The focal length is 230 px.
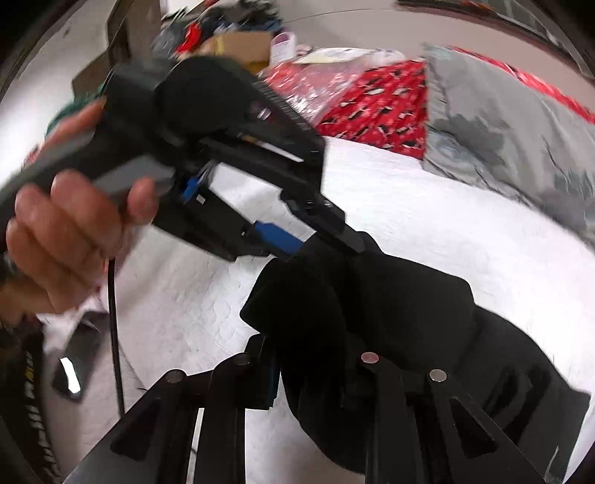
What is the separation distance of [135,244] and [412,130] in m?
0.598

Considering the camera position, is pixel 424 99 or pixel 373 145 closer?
pixel 424 99

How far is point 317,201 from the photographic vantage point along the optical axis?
4.30 inches

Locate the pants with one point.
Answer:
(409, 298)

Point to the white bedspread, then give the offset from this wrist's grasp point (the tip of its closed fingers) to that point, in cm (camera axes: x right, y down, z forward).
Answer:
(427, 209), offset (16.9, -10.0, 14.8)

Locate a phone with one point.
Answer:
(74, 365)

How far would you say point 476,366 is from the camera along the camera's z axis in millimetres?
116

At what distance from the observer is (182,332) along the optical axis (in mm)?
196

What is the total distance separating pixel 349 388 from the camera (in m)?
0.070

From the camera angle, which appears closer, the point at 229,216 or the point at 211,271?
the point at 229,216

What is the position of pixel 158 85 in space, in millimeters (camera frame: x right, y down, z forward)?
(-52, -61, 52)

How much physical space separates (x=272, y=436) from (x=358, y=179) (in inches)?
13.92

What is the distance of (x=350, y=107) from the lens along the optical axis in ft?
1.576

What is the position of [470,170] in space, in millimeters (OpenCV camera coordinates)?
(316, -161, 326)

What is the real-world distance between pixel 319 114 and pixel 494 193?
44.5cm

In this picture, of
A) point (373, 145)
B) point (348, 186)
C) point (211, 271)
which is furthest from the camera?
point (373, 145)

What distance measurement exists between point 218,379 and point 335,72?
2.136 ft

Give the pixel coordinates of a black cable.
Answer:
(115, 335)

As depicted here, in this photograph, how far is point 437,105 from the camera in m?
0.297

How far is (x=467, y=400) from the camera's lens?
0.051 metres

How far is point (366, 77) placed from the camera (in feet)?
1.396
